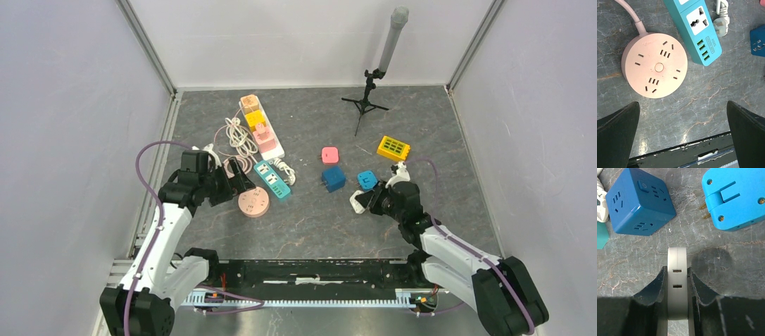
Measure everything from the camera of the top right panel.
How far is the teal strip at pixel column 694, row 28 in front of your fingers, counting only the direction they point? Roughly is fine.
approx. 14 centimetres
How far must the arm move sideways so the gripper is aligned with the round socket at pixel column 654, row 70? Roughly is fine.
4 centimetres left
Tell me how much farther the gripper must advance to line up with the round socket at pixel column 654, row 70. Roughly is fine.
approx. 8 centimetres
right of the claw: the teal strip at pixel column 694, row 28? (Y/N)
Y
